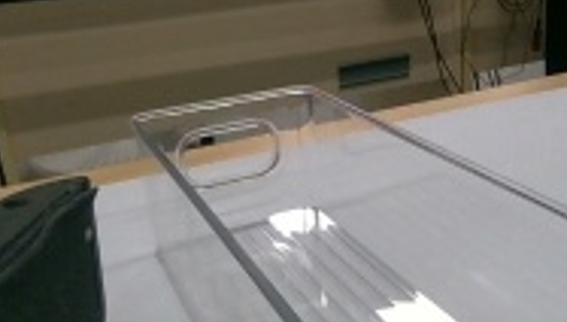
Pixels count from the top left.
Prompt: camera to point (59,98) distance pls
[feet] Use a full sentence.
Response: Point (59,98) sits 4.7 ft from the camera.

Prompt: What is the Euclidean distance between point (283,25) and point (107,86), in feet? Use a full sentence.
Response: The distance of point (283,25) from point (107,86) is about 1.4 ft.

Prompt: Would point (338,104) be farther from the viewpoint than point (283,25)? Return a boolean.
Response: False

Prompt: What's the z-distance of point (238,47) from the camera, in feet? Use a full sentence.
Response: From where the picture was taken, point (238,47) is about 5.1 ft away.

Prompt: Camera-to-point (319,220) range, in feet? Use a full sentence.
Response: The z-distance from the camera to point (319,220) is 1.2 ft.

